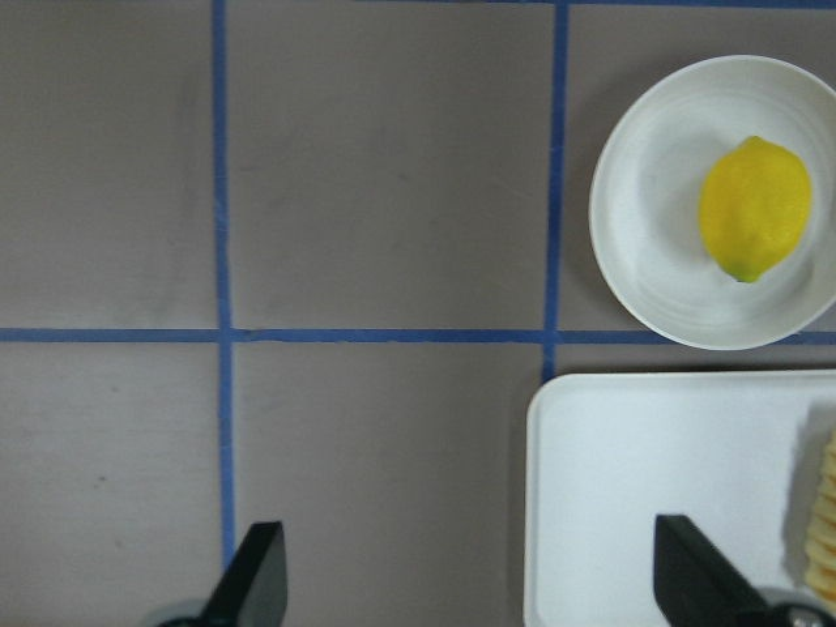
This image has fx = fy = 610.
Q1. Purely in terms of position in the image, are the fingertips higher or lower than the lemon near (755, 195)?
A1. lower

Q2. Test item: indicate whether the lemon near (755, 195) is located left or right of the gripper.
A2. right

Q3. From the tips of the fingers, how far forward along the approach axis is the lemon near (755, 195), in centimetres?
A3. 23.7

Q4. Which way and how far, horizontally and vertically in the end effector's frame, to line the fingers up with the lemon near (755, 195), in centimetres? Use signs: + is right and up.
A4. 19.9, 10.7

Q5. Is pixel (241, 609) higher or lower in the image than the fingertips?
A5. lower

